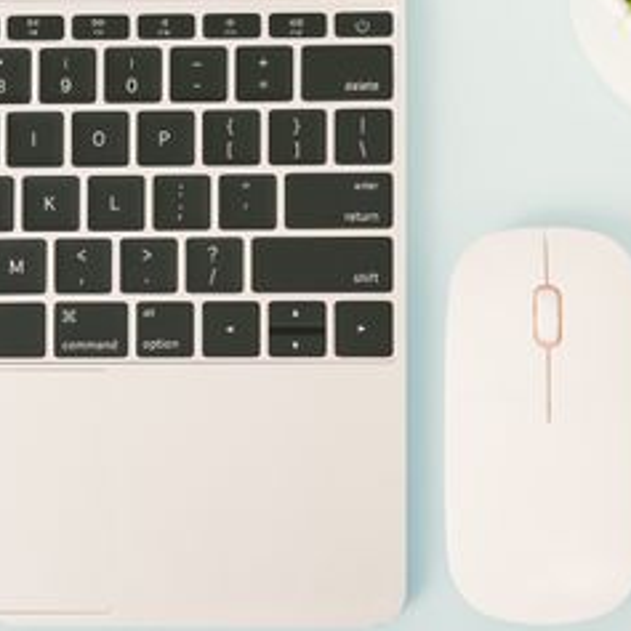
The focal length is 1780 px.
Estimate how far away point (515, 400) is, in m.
0.508
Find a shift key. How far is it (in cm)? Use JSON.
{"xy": [323, 264], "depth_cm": 52.1}
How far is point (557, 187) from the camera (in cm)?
53.5
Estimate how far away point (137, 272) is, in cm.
52.1
